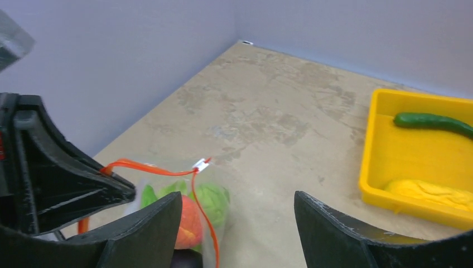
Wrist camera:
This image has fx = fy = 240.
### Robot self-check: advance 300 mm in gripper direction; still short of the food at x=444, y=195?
no

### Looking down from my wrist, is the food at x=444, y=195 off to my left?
no

